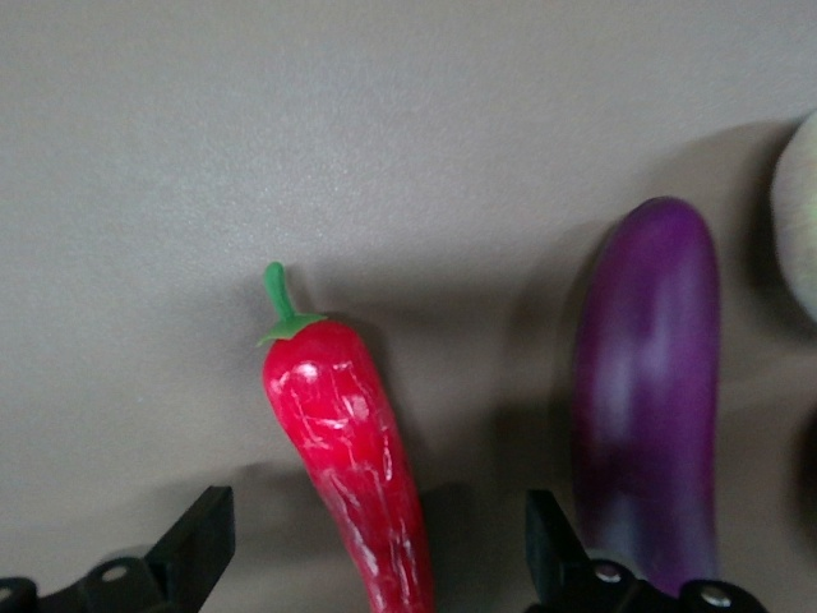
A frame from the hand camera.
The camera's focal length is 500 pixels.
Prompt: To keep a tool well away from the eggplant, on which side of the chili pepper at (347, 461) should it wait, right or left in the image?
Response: left

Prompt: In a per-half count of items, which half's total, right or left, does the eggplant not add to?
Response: left

